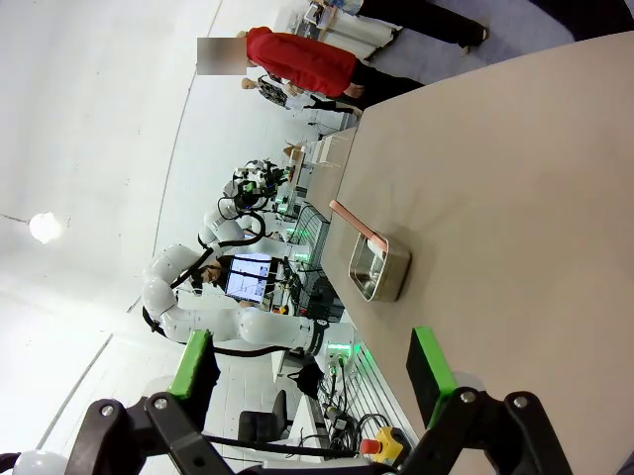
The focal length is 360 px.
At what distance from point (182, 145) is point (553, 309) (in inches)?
175.81

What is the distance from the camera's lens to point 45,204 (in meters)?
3.863

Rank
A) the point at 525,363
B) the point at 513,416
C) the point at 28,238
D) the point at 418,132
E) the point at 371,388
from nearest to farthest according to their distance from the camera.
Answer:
the point at 513,416, the point at 525,363, the point at 418,132, the point at 371,388, the point at 28,238

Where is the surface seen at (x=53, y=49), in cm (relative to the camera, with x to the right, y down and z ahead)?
(-343.7, -252.5, 324.1)

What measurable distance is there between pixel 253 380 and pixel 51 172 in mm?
3771

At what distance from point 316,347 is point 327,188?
121.1cm

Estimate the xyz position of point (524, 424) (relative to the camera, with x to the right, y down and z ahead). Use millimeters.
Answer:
(56, 49, 77)

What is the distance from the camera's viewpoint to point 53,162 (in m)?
3.737

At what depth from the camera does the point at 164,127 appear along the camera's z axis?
4000 mm

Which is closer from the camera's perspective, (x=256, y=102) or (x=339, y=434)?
(x=339, y=434)

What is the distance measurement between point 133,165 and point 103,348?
7.417 ft

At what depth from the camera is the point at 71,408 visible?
7.727 feet

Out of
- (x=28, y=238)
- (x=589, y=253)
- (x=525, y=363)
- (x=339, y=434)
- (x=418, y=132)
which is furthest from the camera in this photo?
(x=28, y=238)

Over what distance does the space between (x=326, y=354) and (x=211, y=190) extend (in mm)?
3657

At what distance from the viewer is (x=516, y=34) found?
1.614 metres

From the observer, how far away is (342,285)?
3.358 feet

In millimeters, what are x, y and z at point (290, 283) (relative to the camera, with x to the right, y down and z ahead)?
(-199, 287, 2584)

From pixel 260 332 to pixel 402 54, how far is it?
11.551 feet

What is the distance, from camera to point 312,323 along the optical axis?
1.180 metres

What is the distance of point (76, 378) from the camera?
269.0 centimetres

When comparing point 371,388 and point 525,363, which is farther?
point 371,388

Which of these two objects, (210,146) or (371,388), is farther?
(210,146)

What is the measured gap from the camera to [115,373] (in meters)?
2.980
